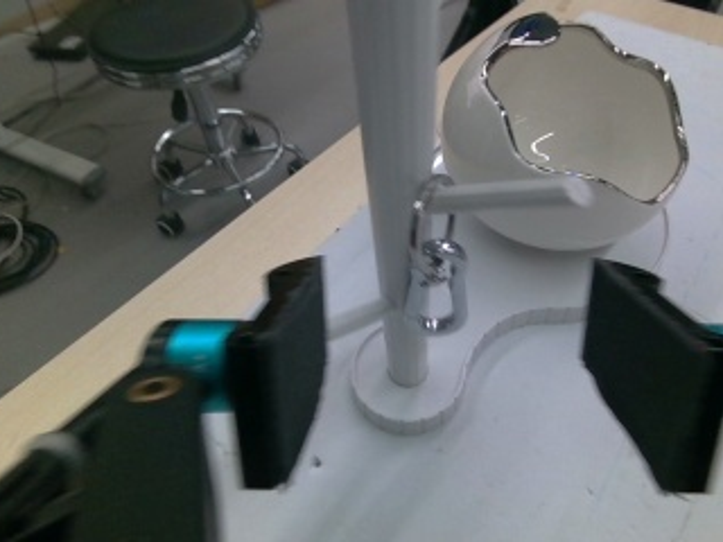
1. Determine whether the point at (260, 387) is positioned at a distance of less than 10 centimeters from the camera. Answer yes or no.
yes
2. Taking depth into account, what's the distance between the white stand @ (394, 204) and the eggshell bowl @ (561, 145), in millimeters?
188 millimeters
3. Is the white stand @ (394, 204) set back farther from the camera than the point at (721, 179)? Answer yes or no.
no
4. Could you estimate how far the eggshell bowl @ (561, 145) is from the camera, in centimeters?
28 centimeters
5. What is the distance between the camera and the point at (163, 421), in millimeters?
64 millimeters
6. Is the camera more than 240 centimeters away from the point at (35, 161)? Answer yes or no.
no
